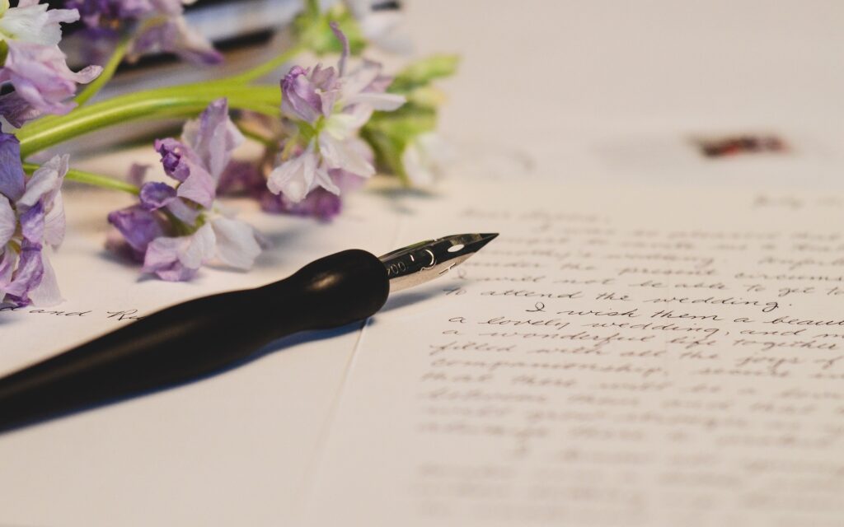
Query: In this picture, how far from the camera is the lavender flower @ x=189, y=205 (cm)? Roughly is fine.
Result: Estimated at 33 cm.
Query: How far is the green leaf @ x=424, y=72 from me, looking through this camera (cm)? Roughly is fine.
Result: 39 cm.
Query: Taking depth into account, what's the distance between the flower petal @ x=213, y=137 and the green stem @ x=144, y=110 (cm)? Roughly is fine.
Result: I get 3 cm.
